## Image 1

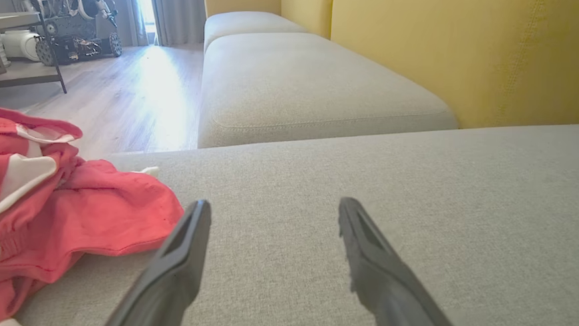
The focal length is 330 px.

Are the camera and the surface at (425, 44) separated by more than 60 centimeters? Yes.
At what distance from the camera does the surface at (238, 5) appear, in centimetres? 271.4 centimeters.
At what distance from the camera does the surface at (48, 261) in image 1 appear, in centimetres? 22.6 centimeters.
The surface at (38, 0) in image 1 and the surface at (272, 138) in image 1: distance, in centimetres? 342.4 centimeters.
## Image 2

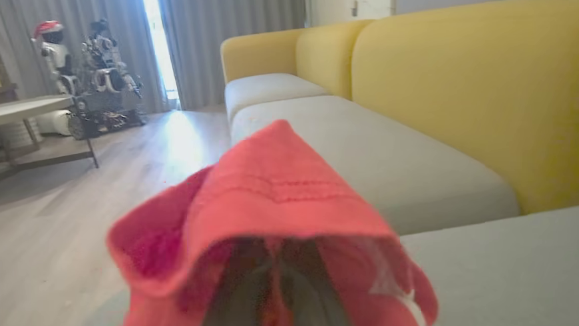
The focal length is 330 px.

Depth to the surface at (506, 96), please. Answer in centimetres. 73.4 centimeters.
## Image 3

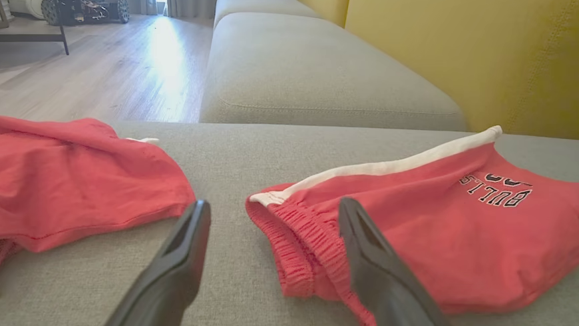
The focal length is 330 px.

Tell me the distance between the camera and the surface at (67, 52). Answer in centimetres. 190.6 centimeters.
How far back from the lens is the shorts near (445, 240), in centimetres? 23.2 centimeters.
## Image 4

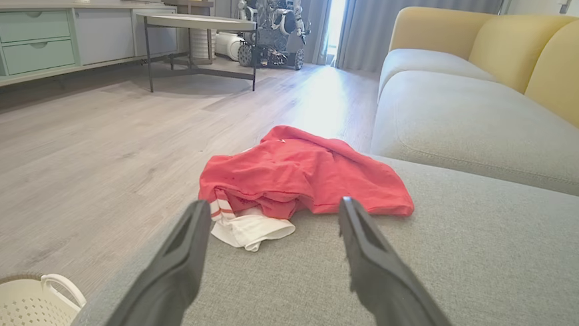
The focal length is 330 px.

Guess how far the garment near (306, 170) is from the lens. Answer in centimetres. 36.1 centimeters.
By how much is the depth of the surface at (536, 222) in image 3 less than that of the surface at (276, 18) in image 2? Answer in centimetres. 332.0 centimeters.
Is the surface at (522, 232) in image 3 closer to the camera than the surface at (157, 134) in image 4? Yes.
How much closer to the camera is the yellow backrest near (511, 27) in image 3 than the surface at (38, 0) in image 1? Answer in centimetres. 214.1 centimeters.
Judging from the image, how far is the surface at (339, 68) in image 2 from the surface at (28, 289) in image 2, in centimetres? 164.7 centimeters.
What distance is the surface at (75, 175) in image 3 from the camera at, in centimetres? 24.1 centimeters.
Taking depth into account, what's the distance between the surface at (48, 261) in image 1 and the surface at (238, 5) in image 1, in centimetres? 284.9 centimeters.
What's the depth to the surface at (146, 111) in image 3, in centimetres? 134.6 centimeters.
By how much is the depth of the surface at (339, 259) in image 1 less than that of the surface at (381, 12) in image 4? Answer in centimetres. 331.2 centimeters.
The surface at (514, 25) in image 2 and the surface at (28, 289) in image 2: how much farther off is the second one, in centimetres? 24.2 centimeters.
